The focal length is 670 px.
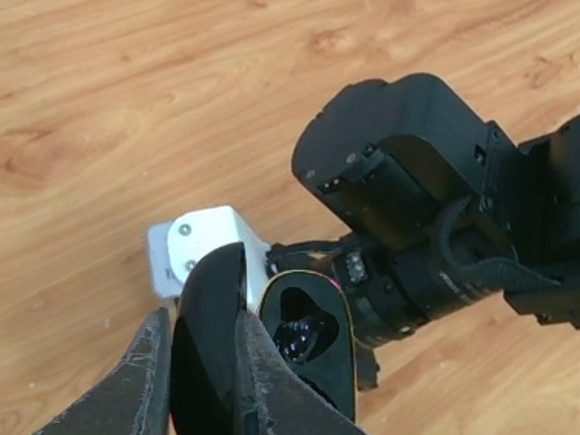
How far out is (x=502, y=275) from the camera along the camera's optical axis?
0.289 meters

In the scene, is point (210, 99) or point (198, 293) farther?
point (210, 99)

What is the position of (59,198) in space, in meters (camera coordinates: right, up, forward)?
(-0.170, 0.014, 0.475)

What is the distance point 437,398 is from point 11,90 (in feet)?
1.315

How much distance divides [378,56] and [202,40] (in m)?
0.173

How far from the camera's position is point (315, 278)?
0.540ft

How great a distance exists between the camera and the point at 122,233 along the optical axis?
1.572 ft

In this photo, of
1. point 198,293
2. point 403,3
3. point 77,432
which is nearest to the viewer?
point 77,432

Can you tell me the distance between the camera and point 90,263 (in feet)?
1.508

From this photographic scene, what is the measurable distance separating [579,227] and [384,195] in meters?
0.073

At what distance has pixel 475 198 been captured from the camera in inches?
10.92

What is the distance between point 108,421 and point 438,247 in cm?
23.1

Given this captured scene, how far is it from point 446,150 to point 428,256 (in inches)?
2.32

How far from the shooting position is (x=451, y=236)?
29.5 cm

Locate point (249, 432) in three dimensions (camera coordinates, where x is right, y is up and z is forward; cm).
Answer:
(-0.6, -2.9, 8.8)

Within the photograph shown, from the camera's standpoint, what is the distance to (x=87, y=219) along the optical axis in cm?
47.5

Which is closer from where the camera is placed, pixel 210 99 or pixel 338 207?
pixel 338 207

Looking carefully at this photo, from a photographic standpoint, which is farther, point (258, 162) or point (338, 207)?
point (258, 162)

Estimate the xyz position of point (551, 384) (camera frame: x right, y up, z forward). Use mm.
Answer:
(203, -132, 541)

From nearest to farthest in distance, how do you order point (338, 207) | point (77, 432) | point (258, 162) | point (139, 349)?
point (77, 432), point (139, 349), point (338, 207), point (258, 162)

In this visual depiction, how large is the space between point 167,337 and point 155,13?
1.708 feet

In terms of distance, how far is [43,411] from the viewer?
40.2 cm

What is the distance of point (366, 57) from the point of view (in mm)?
650
